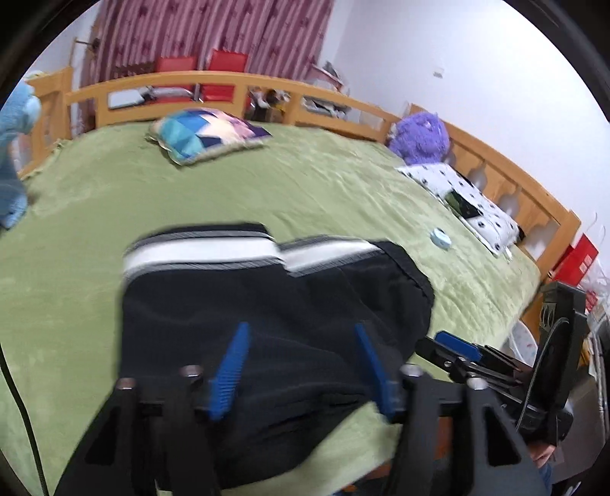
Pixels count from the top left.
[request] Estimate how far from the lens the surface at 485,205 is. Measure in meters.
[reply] 0.877 meters
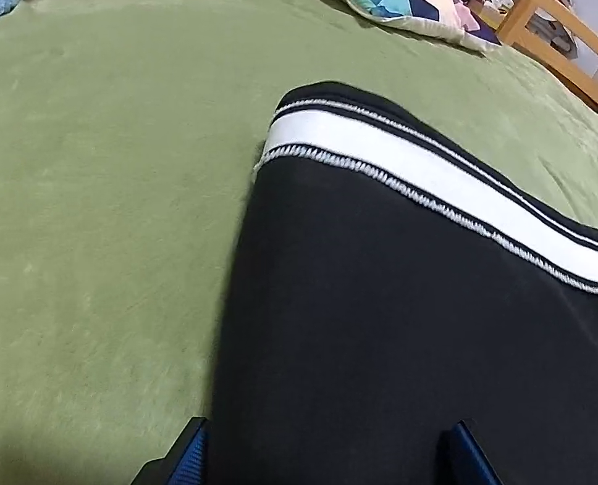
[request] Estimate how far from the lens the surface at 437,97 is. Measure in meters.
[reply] 0.356 meters
